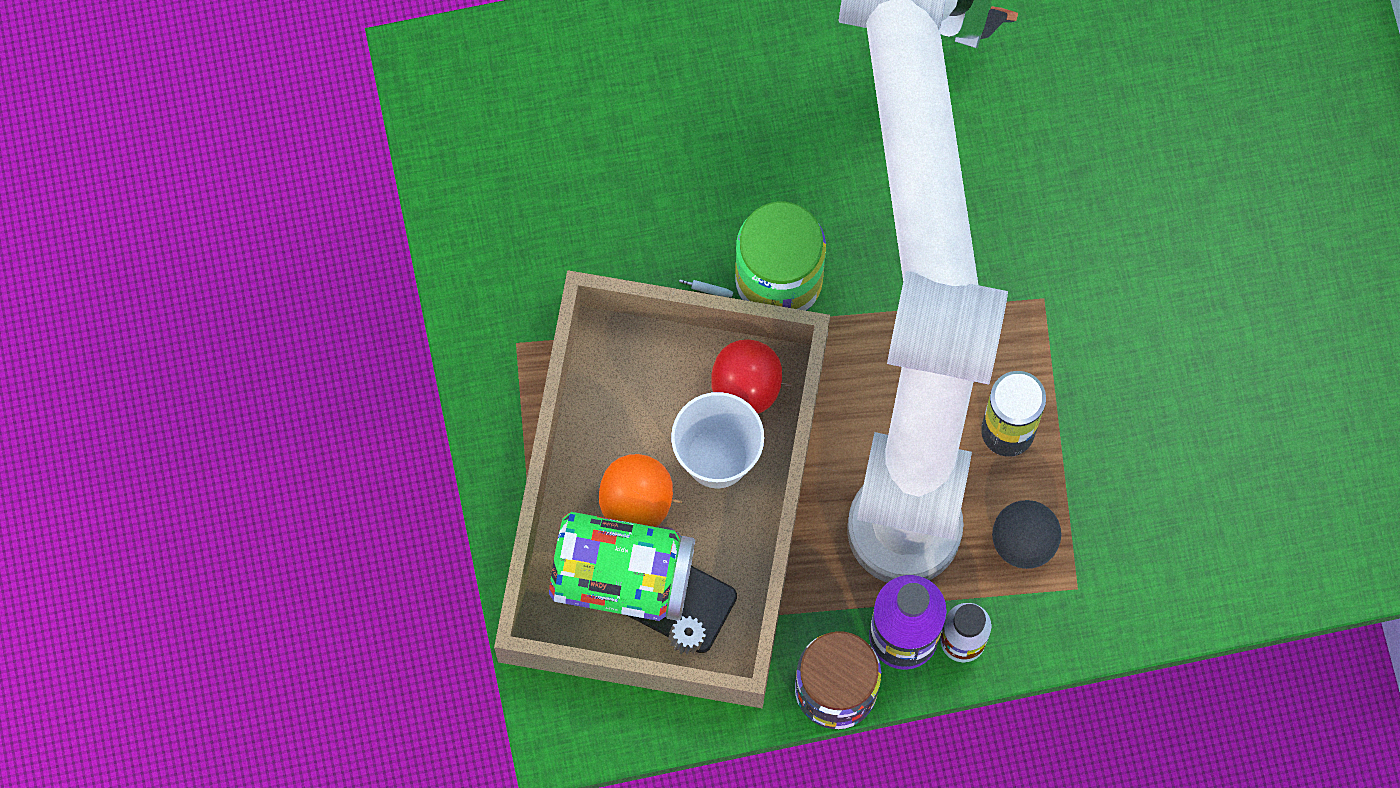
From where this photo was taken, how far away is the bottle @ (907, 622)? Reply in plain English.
Roughly 3.61 m from the viewpoint.
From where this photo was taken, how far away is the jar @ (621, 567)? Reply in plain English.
Roughly 3.64 m from the viewpoint.
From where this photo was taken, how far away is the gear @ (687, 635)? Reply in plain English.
Roughly 3.74 m from the viewpoint.
